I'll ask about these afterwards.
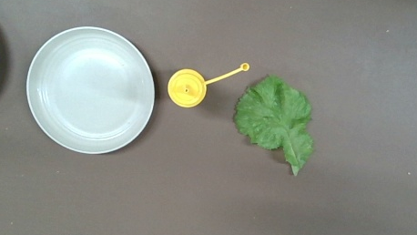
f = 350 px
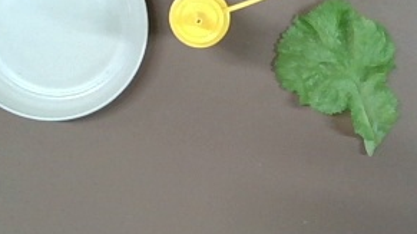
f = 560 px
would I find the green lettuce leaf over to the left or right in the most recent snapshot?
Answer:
right
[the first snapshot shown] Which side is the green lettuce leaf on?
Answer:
right
